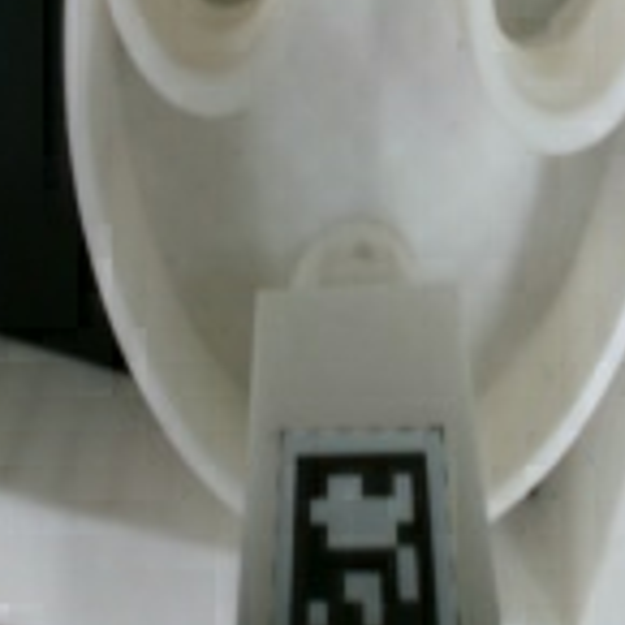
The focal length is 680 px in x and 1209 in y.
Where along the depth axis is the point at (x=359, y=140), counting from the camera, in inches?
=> The camera is 5.3in from the point at (x=359, y=140).
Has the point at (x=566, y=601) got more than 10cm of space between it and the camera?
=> yes
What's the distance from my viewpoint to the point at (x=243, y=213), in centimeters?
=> Estimated at 14.0cm.
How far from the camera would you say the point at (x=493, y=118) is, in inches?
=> 5.3in or so.
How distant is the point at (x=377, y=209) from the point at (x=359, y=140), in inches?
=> I get 0.4in.
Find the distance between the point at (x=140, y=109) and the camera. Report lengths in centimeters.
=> About 12.9cm.
